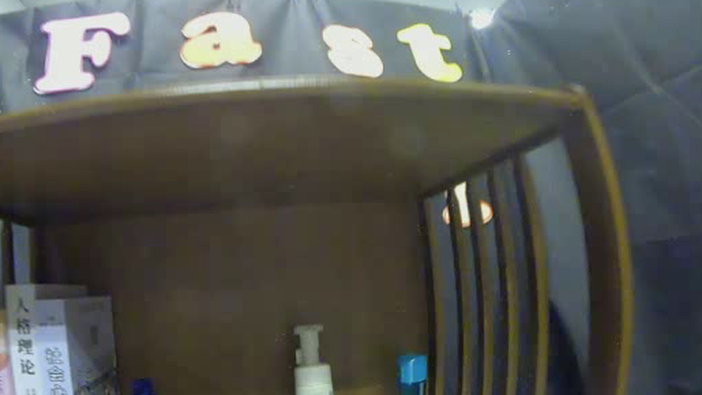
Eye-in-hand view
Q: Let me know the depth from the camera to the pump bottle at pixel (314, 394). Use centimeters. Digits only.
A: 46.4
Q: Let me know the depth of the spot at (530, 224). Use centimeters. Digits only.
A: 39.5
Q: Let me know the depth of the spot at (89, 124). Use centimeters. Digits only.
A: 25.0
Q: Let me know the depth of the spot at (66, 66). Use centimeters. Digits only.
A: 94.1
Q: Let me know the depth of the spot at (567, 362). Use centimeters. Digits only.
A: 96.9
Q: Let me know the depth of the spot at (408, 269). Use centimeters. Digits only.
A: 62.6
